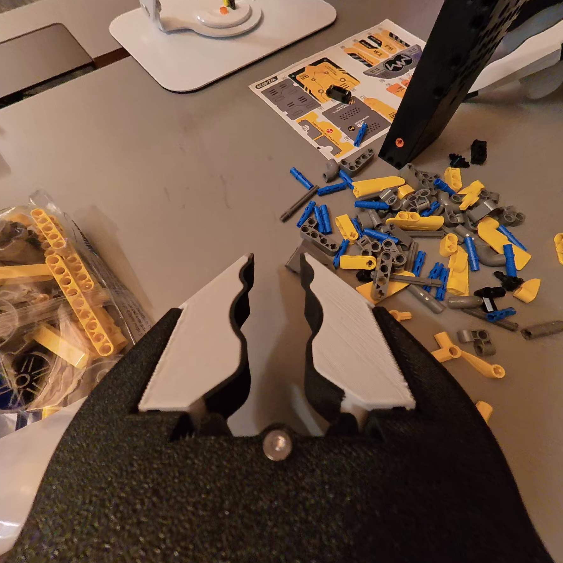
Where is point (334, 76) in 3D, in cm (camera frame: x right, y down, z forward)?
(5.3, -20.8, 26.0)

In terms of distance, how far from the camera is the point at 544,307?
169 millimetres

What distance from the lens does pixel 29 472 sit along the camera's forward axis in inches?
4.69

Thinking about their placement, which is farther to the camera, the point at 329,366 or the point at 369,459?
the point at 329,366

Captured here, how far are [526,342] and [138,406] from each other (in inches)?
8.34

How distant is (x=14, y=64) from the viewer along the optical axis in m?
0.27

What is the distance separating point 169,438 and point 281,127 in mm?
251

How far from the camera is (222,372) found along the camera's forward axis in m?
0.07

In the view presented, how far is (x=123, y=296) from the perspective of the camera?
166 mm

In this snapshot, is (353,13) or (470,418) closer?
(470,418)

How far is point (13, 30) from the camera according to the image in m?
0.29

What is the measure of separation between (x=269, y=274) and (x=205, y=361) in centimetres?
11.0

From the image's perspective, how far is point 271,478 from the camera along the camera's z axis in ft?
0.15

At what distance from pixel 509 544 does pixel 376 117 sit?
0.922 feet

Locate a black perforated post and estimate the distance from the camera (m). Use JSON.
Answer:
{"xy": [442, 77], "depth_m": 0.152}

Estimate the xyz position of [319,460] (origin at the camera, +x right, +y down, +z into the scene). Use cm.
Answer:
(0.7, 3.5, 4.9)

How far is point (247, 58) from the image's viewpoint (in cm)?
26.6

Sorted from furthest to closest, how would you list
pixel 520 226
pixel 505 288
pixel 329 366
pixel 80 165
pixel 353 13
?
1. pixel 353 13
2. pixel 80 165
3. pixel 520 226
4. pixel 505 288
5. pixel 329 366

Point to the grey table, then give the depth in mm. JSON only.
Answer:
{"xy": [160, 162], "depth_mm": 218}
